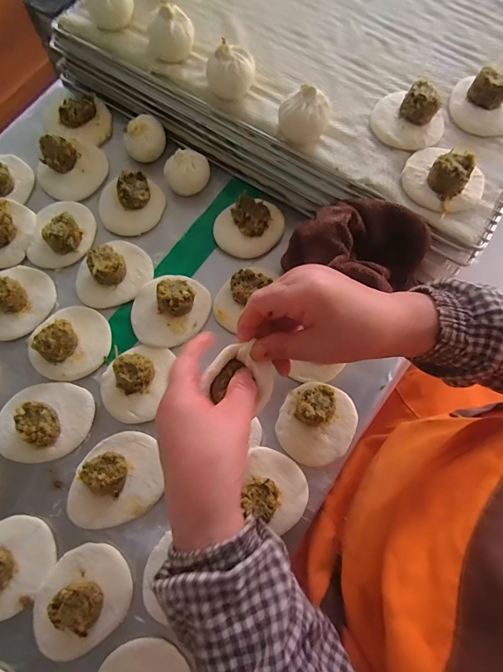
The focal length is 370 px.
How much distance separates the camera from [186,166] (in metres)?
0.471

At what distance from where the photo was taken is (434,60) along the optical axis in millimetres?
515

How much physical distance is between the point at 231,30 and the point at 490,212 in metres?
0.397

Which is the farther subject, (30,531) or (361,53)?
(361,53)

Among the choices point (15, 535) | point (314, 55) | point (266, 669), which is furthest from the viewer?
point (314, 55)

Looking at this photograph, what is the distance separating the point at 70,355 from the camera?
16.16 inches

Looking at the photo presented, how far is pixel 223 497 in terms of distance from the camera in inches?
8.30

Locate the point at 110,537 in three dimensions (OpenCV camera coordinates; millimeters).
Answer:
(-141, 202, 354)

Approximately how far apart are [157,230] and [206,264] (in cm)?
7.8

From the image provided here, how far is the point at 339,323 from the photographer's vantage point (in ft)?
0.858

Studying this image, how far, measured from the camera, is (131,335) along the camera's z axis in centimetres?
42.8

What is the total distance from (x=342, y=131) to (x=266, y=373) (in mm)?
333

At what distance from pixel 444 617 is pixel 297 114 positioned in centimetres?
45.0

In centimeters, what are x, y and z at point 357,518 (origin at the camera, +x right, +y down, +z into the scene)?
(10.3, 18.0, 35.2)

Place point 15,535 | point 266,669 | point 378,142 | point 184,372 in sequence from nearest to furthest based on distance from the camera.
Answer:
point 266,669, point 184,372, point 15,535, point 378,142

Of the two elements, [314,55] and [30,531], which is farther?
[314,55]

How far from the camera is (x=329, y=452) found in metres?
0.379

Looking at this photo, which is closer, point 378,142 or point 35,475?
point 35,475

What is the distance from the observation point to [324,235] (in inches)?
15.81

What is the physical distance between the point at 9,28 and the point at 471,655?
1.302 metres

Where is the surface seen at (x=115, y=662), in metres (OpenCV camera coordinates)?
(-0.123, 0.295, 0.311)

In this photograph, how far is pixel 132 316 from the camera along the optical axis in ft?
1.430

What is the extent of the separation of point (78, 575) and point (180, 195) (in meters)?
0.445
